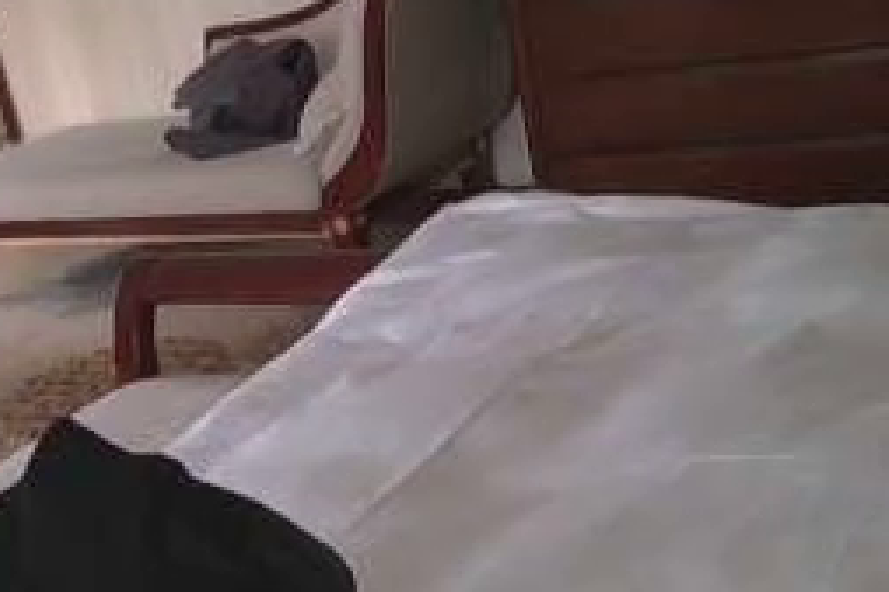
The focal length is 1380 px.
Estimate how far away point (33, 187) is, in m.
3.83
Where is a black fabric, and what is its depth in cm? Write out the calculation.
Location: (246, 92)
Edges: (175, 108), (313, 85)
Apparent size = √((313 − 175)² + (108 − 85)²) = 140 px
Real size ≈ 38.4 cm
Depth = focal length × real size ÷ apparent size = 1380 × 38.4 ÷ 140 = 378.5 cm
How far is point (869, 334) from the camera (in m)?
1.09
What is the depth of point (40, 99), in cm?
466.6
